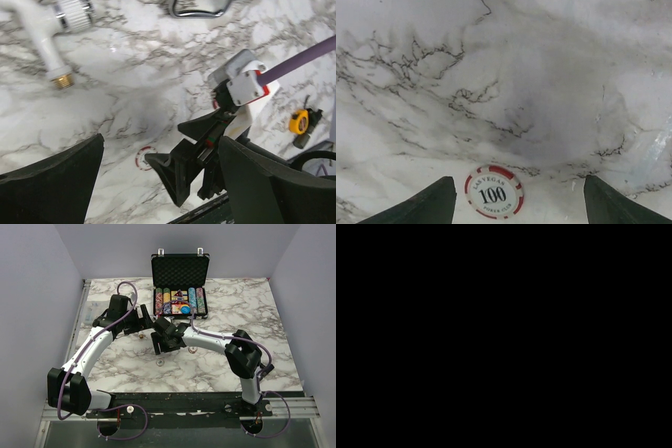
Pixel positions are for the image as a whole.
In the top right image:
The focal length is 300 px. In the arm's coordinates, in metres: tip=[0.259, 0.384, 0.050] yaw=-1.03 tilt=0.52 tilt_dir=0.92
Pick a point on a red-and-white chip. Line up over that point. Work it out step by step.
Red-and-white chip: at (493, 191)
Where the gripper would land: (533, 154)
Offset right in the picture ≈ -0.027 m
Offset up in the picture ≈ -0.030 m
Picture right, in the arm's axes = (cos(yaw), sin(yaw)) = (cos(-1.03), sin(-1.03)) = (0.515, -0.857)
Picture up, in the arm's axes = (-sin(yaw), cos(yaw)) = (0.857, 0.515)
Move = offset right * picture right + offset up * picture up = -0.027 * (0.515, -0.857) + (-0.030) * (0.857, 0.515) = (-0.040, 0.008) m
Goal = tip + move = (0.259, 0.384) + (-0.040, 0.008) = (0.219, 0.392) m
Distance to move = sqrt((-0.040)^2 + 0.008^2) = 0.041 m
Lined up before moving (within 0.02 m)? 0.041 >= 0.02, so no
